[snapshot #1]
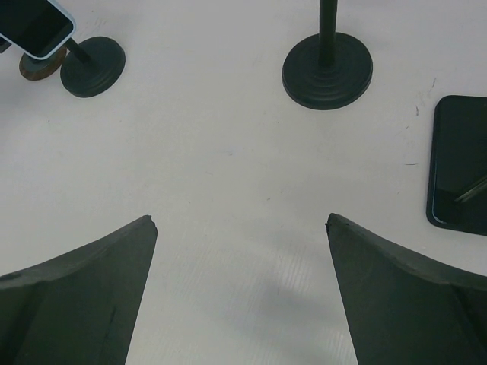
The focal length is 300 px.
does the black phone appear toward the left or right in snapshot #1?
Right.
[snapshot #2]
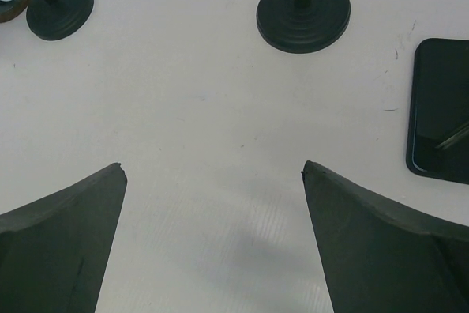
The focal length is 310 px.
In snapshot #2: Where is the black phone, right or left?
Right.
